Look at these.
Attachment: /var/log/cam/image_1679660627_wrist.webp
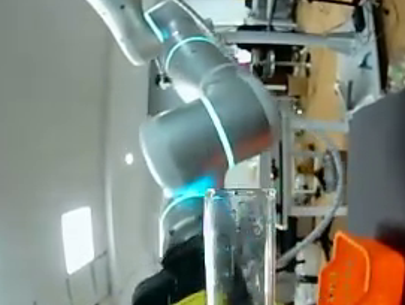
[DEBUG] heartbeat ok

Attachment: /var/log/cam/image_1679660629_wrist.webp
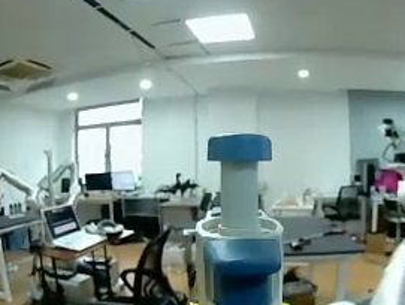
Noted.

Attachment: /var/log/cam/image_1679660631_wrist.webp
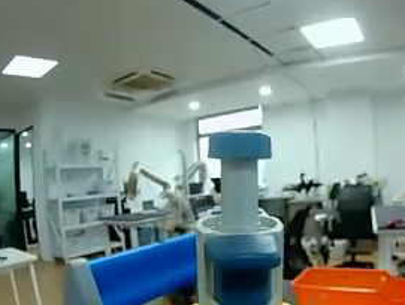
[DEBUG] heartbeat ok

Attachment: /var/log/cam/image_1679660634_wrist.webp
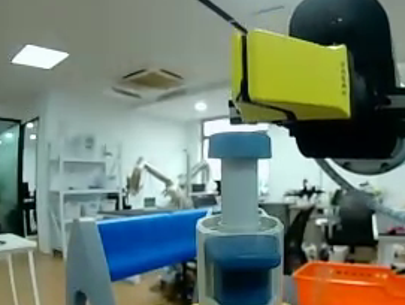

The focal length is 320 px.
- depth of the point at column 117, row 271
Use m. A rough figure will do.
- 0.3 meters
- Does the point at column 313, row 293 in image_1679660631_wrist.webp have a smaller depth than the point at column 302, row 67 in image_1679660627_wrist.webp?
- yes
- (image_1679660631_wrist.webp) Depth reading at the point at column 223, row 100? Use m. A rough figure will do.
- 5.5 meters
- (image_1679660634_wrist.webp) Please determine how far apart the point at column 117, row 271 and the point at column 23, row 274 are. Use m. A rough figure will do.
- 3.8 meters
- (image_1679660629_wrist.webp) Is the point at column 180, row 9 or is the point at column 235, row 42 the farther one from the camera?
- the point at column 235, row 42
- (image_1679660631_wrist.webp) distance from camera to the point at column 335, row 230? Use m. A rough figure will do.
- 2.9 meters
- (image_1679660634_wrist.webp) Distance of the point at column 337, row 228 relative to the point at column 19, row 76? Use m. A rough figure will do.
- 4.6 meters
